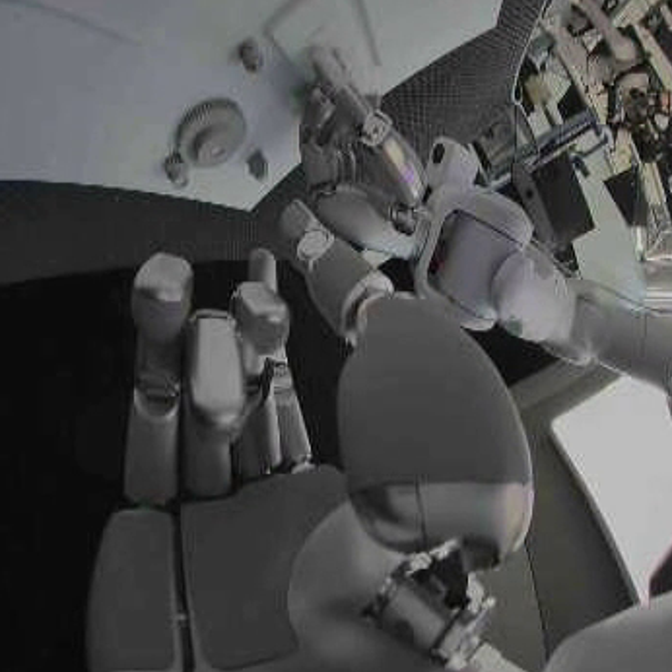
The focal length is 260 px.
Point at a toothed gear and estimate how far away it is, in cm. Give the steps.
Location: (212, 133)
Edges: (211, 100), (211, 166)
Size in the image = 166 − 100 = 66 px
True size ≈ 4.5 cm
Depth = focal length × true size / size in the image = 260 × 4.5 / 66 = 17.7 cm
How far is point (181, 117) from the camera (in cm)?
16.6
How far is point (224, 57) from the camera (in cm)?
14.1
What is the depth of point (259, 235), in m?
0.482
